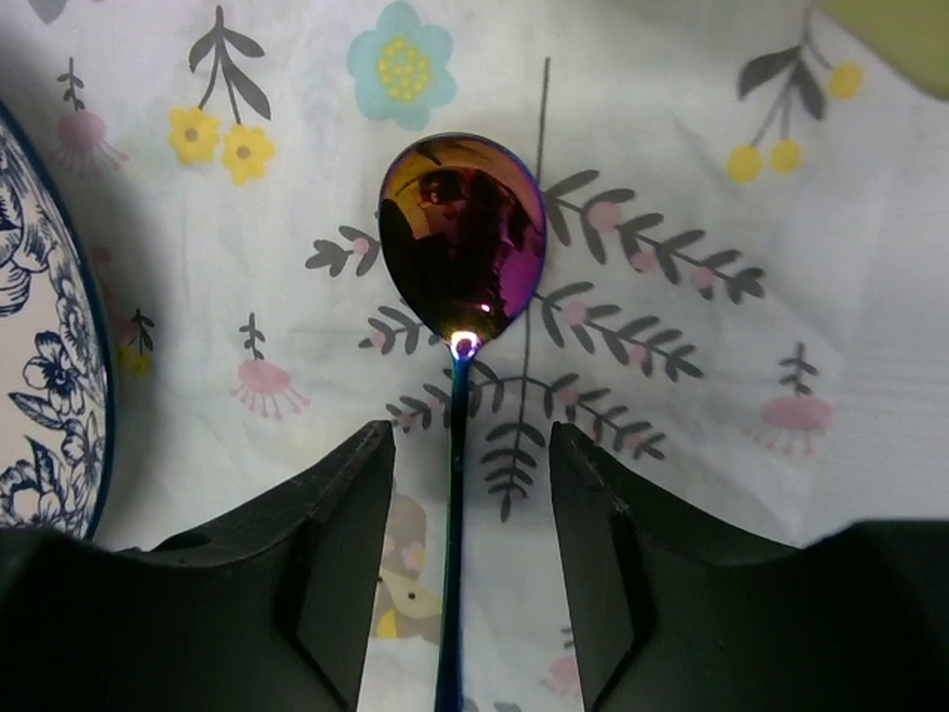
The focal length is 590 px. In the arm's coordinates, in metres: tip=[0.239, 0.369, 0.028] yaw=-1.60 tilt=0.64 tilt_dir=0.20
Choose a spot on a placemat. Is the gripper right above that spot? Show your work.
Placemat: pixel (697, 356)
Where the gripper would land: (474, 424)
Gap right in the picture ~ 0.055 m
Gap up in the picture ~ 0.020 m
Picture right, in the arm's axes = (cos(yaw), sin(yaw)) = (cos(-1.60), sin(-1.60)) = (-0.029, -1.000)
Picture up, in the arm's axes = (-sin(yaw), cos(yaw)) = (1.000, -0.029)
Move = gap right * picture right + gap up * picture up = 0.055 * (-0.029, -1.000) + 0.020 * (1.000, -0.029) = (0.018, -0.056) m
New position = tip + move = (0.239, 0.369) + (0.018, -0.056) = (0.257, 0.313) m
Length of the move = sqrt(0.018**2 + (-0.056)**2) = 0.059 m
Lined up (within 0.02 m)? 0.059 >= 0.02, so no
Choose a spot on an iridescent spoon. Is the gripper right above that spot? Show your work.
Iridescent spoon: pixel (460, 238)
Where the gripper would land: (474, 424)
Gap right in the picture ~ 0.001 m
Gap up in the picture ~ 0.049 m
Picture right, in the arm's axes = (cos(yaw), sin(yaw)) = (cos(-1.60), sin(-1.60)) = (-0.029, -1.000)
Picture up, in the arm's axes = (-sin(yaw), cos(yaw)) = (1.000, -0.029)
Move = gap right * picture right + gap up * picture up = 0.001 * (-0.029, -1.000) + 0.049 * (1.000, -0.029) = (0.049, -0.002) m
New position = tip + move = (0.239, 0.369) + (0.049, -0.002) = (0.288, 0.367) m
Length of the move = sqrt(0.049**2 + (-0.002)**2) = 0.049 m
Lined up (within 0.02 m)? 0.049 >= 0.02, so no
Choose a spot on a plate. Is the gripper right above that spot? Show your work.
Plate: pixel (37, 386)
Where the gripper would land: (474, 424)
Gap right in the picture ~ -0.128 m
Gap up in the picture ~ 0.007 m
Picture right, in the arm's axes = (cos(yaw), sin(yaw)) = (cos(-1.60), sin(-1.60)) = (-0.029, -1.000)
Picture up, in the arm's axes = (-sin(yaw), cos(yaw)) = (1.000, -0.029)
Move = gap right * picture right + gap up * picture up = -0.128 * (-0.029, -1.000) + 0.007 * (1.000, -0.029) = (0.011, 0.128) m
New position = tip + move = (0.239, 0.369) + (0.011, 0.128) = (0.250, 0.497) m
Length of the move = sqrt(0.011**2 + 0.128**2) = 0.128 m
Lined up (within 0.02 m)? 0.128 >= 0.02, so no
